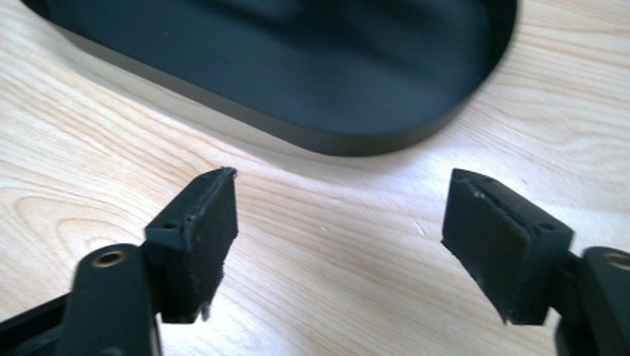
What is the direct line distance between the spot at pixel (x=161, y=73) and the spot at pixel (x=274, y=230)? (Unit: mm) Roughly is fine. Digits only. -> 104
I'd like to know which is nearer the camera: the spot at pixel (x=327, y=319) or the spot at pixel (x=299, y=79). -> spot at pixel (x=327, y=319)
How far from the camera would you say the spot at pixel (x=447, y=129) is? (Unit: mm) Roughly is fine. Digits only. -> 169
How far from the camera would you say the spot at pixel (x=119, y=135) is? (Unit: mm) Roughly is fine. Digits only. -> 183
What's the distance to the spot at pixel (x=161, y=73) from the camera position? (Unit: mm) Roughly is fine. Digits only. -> 173
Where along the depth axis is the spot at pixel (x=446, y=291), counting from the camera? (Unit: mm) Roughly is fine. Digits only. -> 147
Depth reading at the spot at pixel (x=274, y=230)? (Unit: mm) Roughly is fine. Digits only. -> 161
